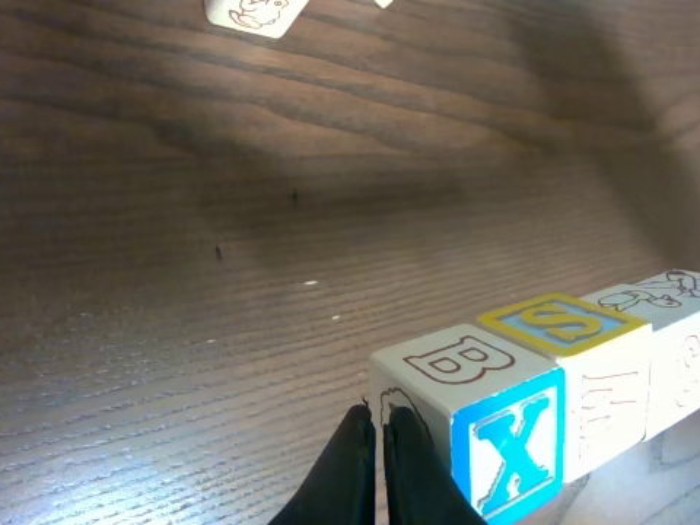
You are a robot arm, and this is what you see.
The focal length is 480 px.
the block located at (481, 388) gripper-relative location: right 2.0 cm, then up 1.2 cm, then back 0.1 cm
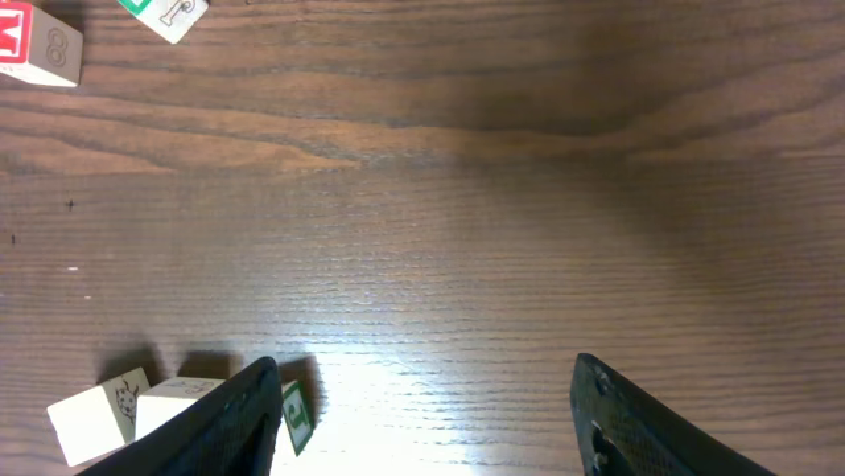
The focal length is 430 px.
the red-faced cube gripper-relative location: left 18.8 cm, then up 7.1 cm, then forward 15.8 cm
